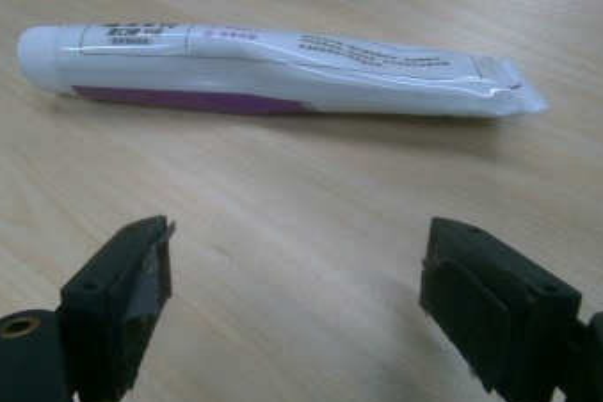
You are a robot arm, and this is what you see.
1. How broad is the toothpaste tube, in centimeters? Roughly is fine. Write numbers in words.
Three centimetres.
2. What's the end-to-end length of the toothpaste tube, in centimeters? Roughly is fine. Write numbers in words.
Twenty centimetres.
